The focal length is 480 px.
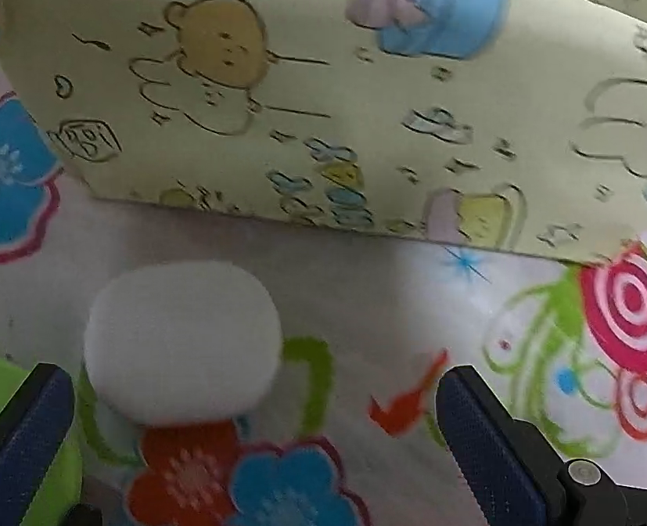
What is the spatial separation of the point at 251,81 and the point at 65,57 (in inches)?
1.74

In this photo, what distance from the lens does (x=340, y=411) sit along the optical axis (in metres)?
0.134

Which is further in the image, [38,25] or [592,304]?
[592,304]

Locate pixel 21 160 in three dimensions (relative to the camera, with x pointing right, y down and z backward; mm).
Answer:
(-121, -41, -163)

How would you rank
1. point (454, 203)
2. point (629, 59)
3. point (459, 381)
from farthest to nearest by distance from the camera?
point (454, 203), point (459, 381), point (629, 59)

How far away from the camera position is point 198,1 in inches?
3.00

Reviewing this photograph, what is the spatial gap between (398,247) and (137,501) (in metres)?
0.113

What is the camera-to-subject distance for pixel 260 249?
6.08 inches

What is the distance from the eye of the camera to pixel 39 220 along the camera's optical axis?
0.152 metres

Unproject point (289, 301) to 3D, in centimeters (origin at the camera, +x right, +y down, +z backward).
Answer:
(-1.0, 1.2, -14.8)

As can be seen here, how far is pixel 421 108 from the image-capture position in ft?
0.325

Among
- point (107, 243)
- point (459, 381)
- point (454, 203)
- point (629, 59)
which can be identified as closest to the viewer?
point (629, 59)

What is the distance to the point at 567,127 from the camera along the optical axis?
3.85 inches

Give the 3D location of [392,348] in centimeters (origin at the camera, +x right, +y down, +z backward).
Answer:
(2.1, 2.6, -14.4)

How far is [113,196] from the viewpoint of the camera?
14.9cm

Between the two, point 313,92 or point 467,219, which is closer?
point 313,92

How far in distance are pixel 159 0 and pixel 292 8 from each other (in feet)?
0.082

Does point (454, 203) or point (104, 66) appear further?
point (454, 203)

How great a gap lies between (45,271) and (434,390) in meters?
0.132

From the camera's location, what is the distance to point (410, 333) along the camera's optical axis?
147 millimetres

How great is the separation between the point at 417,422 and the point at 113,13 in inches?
5.12

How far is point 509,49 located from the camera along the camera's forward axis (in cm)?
8.1
